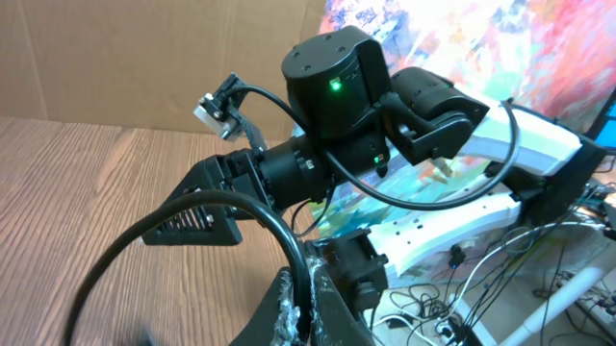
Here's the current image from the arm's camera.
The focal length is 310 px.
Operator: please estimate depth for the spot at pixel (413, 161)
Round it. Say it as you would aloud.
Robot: Ten inches.
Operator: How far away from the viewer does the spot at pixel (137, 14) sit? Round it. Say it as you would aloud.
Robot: Twenty-five inches.
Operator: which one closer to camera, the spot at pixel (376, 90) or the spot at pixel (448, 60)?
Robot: The spot at pixel (376, 90).
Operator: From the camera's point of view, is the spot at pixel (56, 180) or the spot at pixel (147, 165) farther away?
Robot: The spot at pixel (147, 165).
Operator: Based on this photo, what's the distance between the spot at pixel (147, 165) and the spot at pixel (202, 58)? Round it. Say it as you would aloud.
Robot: Eleven inches.
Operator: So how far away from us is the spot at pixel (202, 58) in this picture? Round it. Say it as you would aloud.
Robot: Twenty-nine inches.
